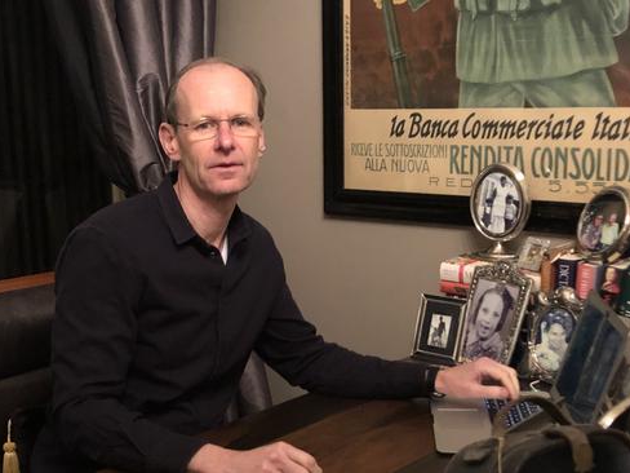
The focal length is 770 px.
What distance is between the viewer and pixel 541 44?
1.71 meters

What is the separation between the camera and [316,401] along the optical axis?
152 cm

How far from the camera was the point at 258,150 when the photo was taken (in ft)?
4.81

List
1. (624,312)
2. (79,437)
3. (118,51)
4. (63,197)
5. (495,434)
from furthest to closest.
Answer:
(63,197) → (118,51) → (624,312) → (79,437) → (495,434)

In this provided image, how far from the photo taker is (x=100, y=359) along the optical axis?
4.14ft

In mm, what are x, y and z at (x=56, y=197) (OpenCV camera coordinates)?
(-822, -125, 2413)

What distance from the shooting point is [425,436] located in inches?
52.1

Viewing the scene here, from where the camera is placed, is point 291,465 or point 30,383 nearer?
point 291,465

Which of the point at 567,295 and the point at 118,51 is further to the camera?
the point at 118,51

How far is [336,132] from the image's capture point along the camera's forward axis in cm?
209

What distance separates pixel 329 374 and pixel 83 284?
53cm

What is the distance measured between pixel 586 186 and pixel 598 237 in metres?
0.16

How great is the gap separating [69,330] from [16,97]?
4.09ft

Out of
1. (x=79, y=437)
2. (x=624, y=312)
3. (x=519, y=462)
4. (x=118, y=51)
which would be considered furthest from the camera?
(x=118, y=51)

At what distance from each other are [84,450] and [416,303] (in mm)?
1019

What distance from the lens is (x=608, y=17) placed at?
1613 mm

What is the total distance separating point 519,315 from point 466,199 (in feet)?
1.23

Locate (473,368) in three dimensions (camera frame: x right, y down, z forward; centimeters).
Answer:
(29, 24, 142)

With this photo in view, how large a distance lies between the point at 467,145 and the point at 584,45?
1.12ft

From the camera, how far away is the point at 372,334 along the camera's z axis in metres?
2.13

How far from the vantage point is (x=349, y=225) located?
2143 millimetres

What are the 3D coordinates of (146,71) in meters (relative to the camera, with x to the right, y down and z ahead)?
(-0.46, -0.45, 2.09)

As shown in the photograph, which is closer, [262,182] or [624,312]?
[624,312]
